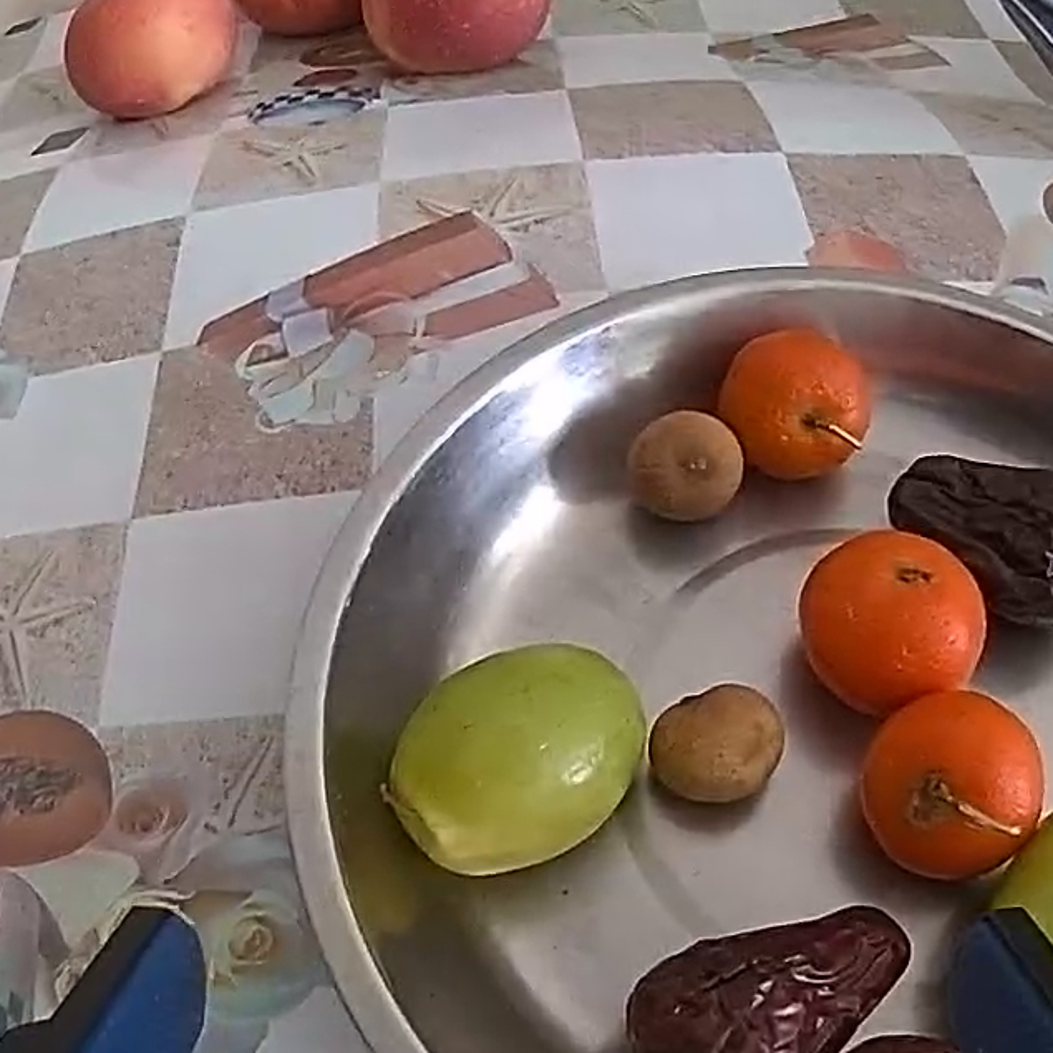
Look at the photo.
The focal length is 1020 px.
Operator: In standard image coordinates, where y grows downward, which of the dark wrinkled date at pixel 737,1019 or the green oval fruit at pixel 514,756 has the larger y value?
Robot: the dark wrinkled date
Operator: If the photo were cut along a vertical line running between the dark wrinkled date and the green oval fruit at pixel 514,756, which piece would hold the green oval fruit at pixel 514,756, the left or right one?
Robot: left
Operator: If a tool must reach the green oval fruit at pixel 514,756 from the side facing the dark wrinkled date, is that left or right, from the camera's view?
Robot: right
